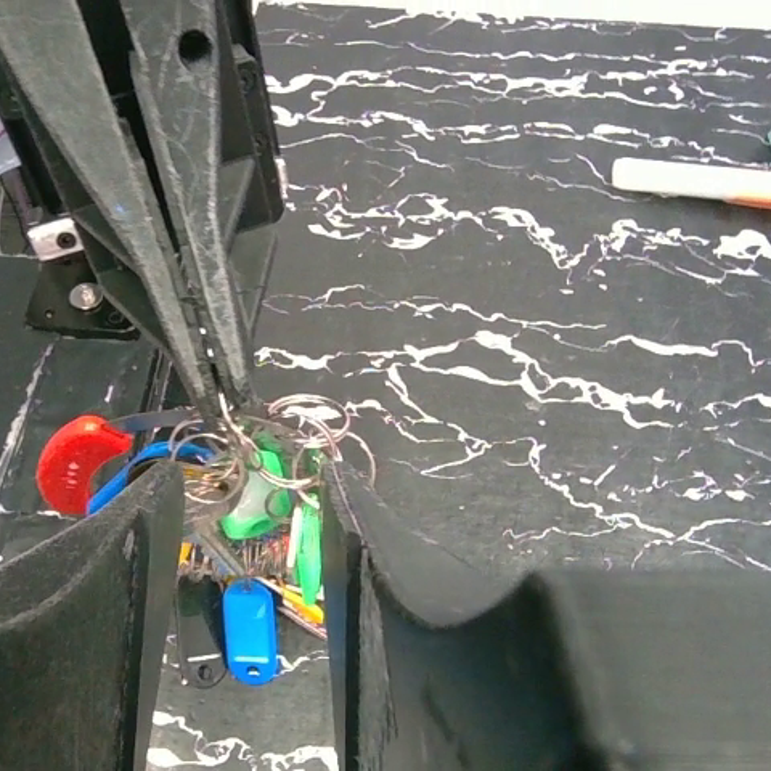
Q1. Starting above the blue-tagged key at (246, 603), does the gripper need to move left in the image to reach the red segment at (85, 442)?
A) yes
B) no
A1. A)

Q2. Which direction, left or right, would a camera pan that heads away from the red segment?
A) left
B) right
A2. B)

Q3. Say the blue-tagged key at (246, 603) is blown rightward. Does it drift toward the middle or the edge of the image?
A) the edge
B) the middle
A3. B)

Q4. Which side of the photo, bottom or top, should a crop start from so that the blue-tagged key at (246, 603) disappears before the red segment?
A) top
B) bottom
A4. B)

